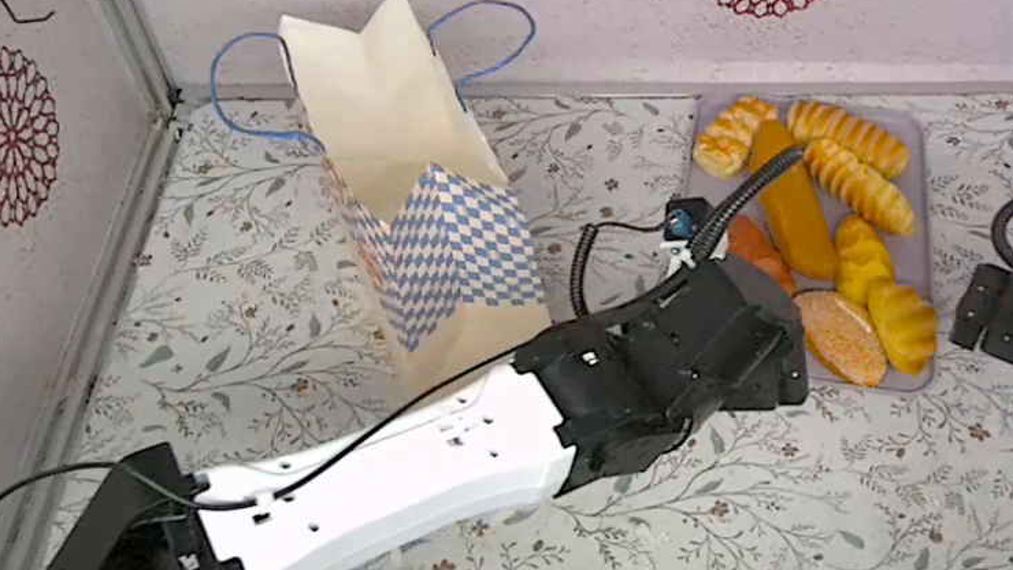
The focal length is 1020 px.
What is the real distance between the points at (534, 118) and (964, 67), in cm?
54.2
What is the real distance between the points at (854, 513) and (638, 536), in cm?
19.5
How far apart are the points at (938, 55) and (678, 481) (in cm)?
65.4
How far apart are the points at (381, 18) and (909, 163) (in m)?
0.603
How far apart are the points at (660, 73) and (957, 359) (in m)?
0.497
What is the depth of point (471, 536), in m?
0.892
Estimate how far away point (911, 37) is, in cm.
124.8
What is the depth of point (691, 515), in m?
0.904
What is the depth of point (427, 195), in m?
0.818
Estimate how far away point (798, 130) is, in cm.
116.0
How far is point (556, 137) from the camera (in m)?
1.200
